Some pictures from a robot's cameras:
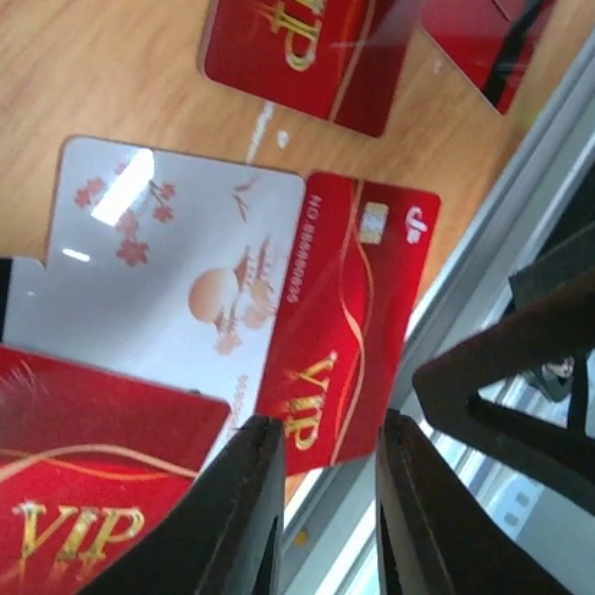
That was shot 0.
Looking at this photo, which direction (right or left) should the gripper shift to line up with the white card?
Left.
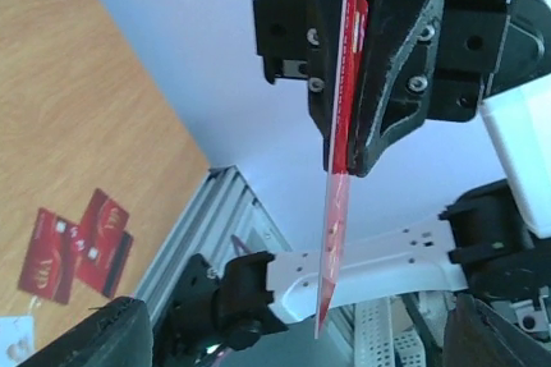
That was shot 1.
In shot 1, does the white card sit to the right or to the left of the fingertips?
Left.
